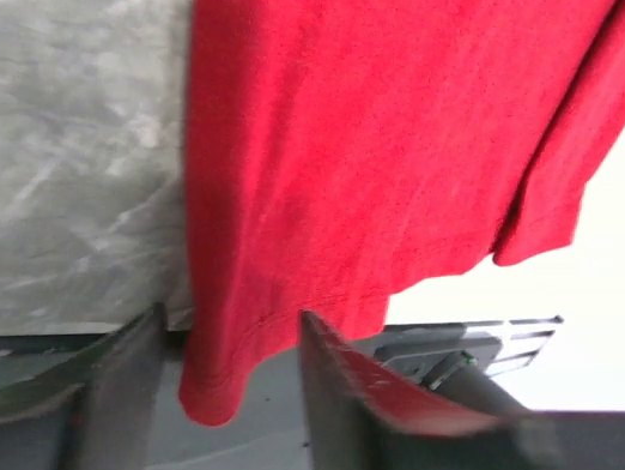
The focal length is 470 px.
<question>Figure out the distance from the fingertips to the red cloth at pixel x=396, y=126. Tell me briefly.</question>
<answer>Estimated at 9 cm.</answer>
